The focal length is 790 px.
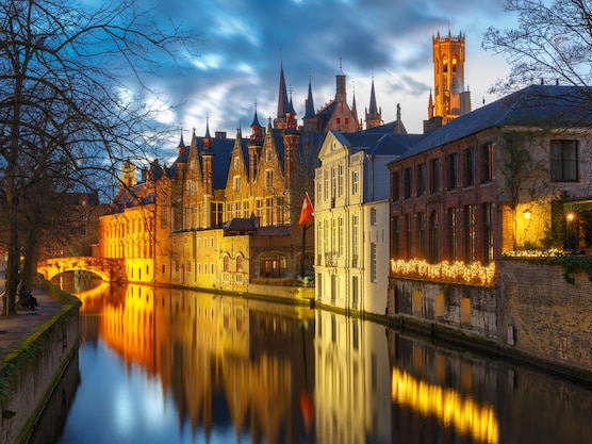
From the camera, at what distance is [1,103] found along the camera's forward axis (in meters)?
15.1

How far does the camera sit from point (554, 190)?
1182 inches

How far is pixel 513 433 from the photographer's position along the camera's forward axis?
17.1 metres

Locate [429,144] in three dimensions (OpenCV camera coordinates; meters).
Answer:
(6.52, -3.79, 38.59)

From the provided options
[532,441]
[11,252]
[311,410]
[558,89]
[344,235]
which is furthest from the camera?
[344,235]

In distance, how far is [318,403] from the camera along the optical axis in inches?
851

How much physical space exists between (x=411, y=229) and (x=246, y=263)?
28451 mm

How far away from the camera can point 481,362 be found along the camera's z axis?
26621 millimetres

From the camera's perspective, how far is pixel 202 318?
155 ft

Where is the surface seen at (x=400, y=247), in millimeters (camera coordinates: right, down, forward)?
(5372, 1308, 40544)

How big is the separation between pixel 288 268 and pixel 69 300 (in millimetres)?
32297

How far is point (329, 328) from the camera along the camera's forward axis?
39.4m

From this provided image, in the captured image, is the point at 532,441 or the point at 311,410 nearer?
the point at 532,441

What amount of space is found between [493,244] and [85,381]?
15565 millimetres

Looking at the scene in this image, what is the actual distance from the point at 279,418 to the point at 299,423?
2.38 feet

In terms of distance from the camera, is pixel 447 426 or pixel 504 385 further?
pixel 504 385

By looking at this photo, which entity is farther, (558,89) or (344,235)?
(344,235)

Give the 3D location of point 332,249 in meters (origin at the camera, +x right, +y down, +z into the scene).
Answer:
(2.33, 1.75, 50.19)

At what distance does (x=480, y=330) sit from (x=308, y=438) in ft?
45.5

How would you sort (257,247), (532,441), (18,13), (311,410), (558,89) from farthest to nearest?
(257,247) → (558,89) → (311,410) → (532,441) → (18,13)

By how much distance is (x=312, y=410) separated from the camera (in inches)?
812

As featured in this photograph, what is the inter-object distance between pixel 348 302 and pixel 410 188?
9132mm

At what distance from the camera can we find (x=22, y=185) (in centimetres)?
2409
